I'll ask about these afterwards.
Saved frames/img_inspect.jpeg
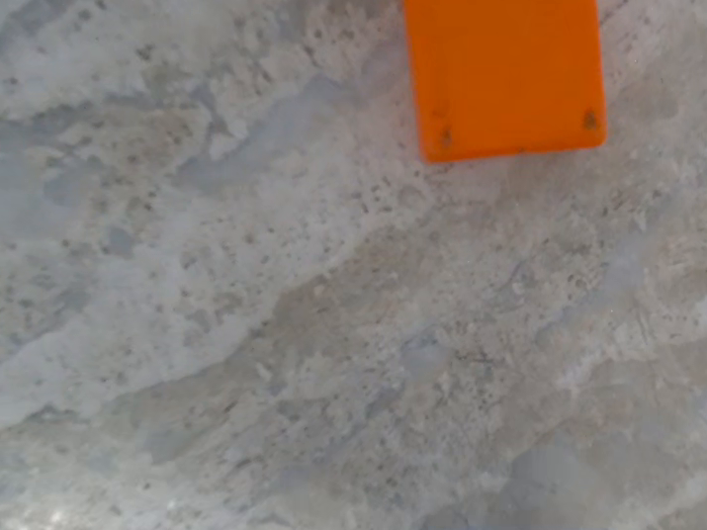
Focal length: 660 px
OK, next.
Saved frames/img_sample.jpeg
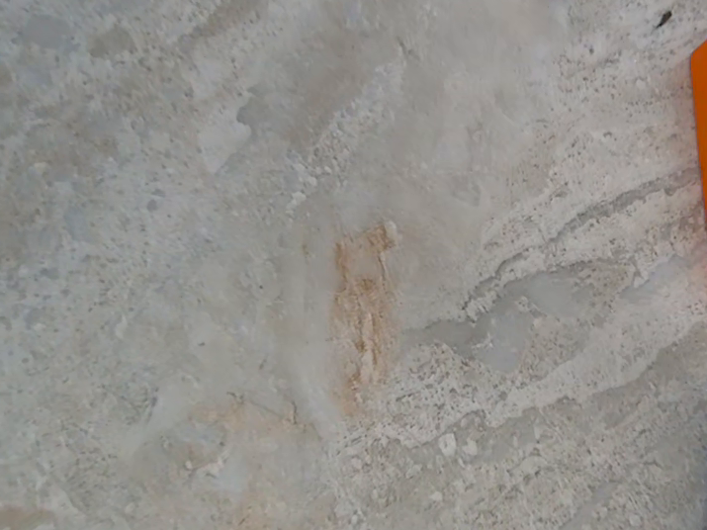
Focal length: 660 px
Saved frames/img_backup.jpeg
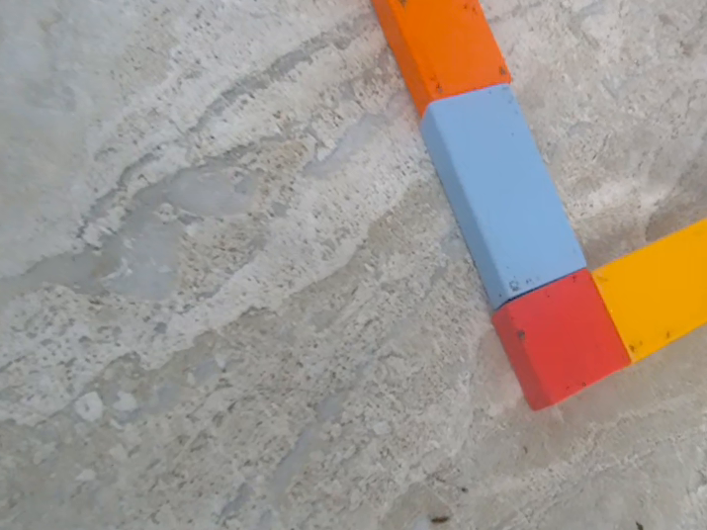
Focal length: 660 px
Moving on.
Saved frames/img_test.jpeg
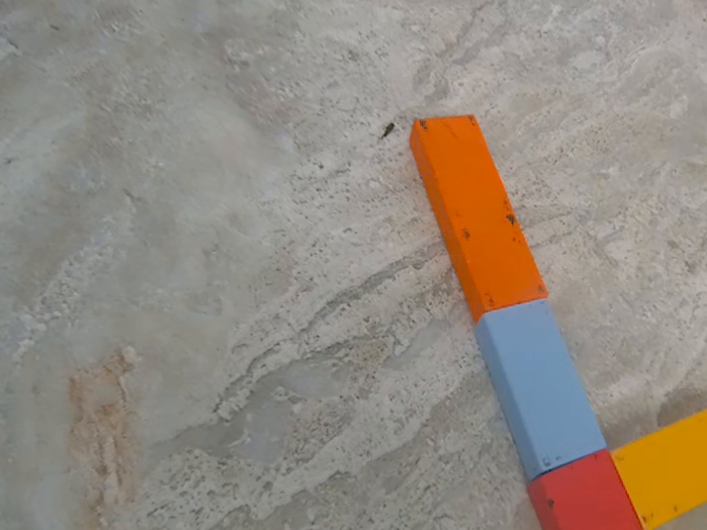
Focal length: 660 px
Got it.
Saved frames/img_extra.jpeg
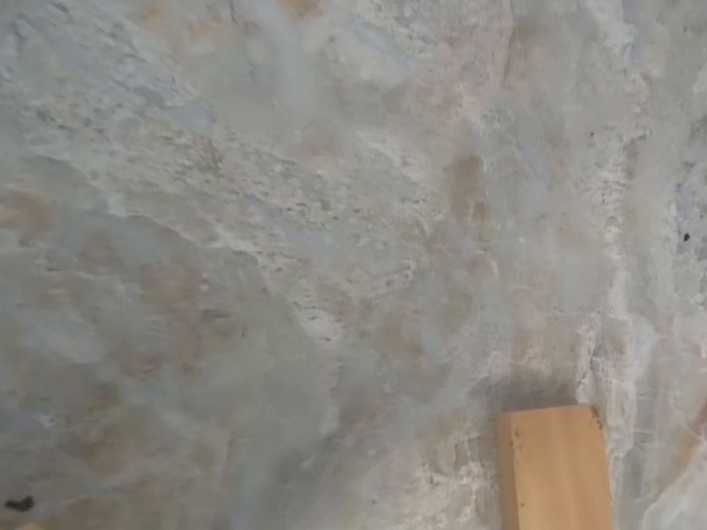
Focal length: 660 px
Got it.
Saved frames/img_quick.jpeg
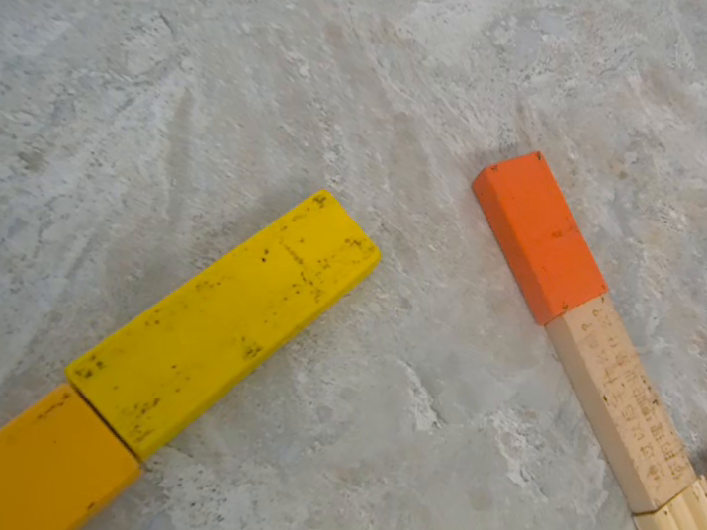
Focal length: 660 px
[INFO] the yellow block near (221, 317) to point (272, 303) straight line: 15 mm
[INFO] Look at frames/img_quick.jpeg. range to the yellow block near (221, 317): 209 mm
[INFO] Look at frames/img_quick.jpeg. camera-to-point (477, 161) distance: 268 mm
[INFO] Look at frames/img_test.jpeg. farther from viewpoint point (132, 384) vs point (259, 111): Point (259, 111)
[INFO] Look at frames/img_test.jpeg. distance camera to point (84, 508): 220 mm
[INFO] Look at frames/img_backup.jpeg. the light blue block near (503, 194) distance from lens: 193 mm
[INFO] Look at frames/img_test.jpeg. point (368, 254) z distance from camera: 271 mm
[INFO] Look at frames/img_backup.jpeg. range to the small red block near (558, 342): 182 mm
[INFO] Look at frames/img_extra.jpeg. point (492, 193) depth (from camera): 176 mm
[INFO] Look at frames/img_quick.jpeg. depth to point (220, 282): 213 mm
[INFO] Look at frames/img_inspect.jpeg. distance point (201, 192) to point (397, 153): 32 mm
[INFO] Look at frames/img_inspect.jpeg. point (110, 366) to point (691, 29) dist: 112 mm
